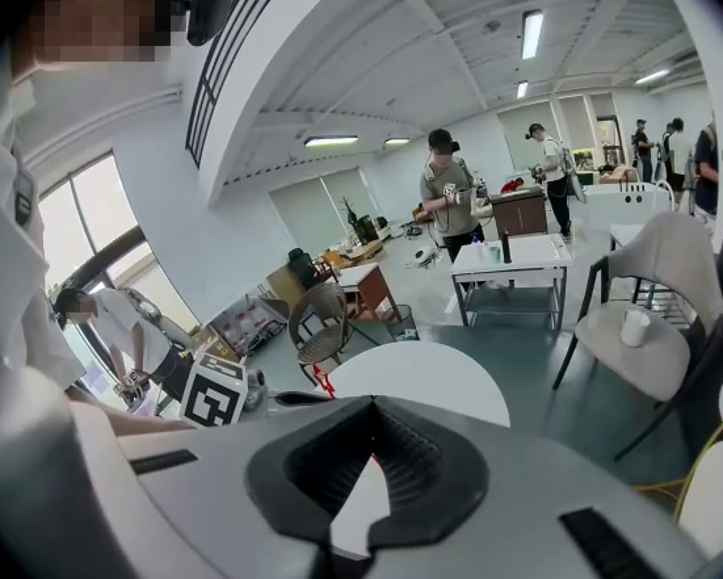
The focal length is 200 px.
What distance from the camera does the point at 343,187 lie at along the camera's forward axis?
5.24m

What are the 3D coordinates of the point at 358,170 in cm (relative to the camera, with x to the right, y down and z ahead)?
(-12.8, -366.2, 562.1)

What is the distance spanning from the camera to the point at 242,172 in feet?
10.53

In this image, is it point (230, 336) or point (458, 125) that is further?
point (458, 125)

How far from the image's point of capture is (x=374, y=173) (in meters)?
5.78

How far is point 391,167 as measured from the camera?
6.02m

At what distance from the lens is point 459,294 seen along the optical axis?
125.9cm

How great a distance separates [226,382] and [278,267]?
14.031 feet

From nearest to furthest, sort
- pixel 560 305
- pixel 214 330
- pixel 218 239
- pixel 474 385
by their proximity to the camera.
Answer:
1. pixel 474 385
2. pixel 560 305
3. pixel 214 330
4. pixel 218 239

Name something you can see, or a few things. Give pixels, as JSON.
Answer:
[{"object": "star stick", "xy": [328, 387]}]

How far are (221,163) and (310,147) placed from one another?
7.234 ft

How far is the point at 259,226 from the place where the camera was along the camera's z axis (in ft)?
12.59

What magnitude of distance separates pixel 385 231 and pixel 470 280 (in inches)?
197.91

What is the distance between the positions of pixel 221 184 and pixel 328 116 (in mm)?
1989

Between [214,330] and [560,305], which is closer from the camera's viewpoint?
[560,305]

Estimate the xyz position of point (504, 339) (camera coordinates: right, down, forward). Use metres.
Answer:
(0.976, 0.339, 1.137)

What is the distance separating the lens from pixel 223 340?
2.77 m

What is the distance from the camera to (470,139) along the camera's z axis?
4.14 metres
